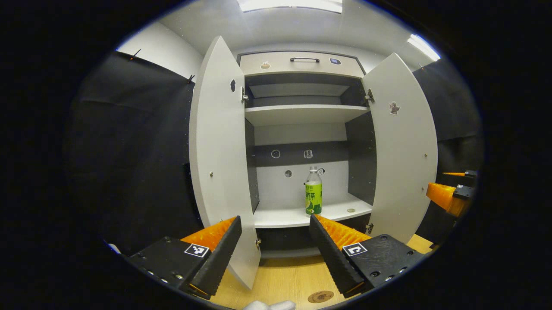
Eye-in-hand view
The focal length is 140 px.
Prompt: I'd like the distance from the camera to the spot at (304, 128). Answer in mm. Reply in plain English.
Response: The spot at (304, 128) appears at a camera distance of 666mm.

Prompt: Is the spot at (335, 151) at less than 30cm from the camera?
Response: no

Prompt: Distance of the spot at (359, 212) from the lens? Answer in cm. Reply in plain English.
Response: The spot at (359, 212) has a depth from the camera of 41cm.

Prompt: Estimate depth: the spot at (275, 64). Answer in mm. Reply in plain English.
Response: The z-distance from the camera to the spot at (275, 64) is 410mm.

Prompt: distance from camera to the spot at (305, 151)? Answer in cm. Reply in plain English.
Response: In this image, the depth of the spot at (305, 151) is roughly 66cm.

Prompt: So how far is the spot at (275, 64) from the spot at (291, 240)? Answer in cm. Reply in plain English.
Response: The actual distance between the spot at (275, 64) and the spot at (291, 240) is close to 86cm.

